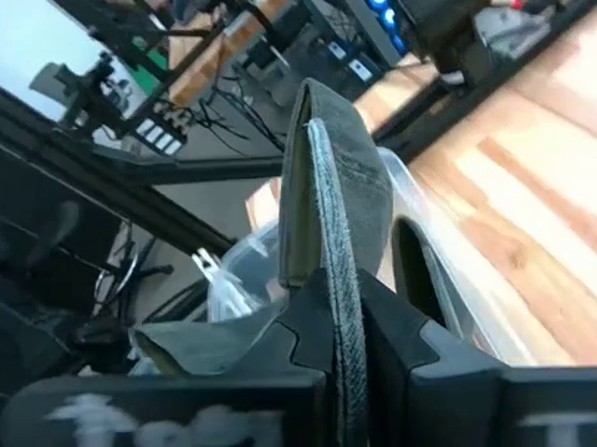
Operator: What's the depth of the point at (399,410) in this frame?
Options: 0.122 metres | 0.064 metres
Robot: 0.064 metres
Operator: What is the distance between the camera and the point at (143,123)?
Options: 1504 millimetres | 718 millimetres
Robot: 1504 millimetres
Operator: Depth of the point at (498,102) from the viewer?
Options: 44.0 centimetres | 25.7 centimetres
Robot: 44.0 centimetres
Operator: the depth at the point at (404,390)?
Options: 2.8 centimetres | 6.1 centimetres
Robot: 6.1 centimetres
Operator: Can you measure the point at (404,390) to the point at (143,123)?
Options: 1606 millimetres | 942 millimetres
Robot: 1606 millimetres
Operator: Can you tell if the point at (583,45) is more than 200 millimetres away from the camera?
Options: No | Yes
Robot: Yes
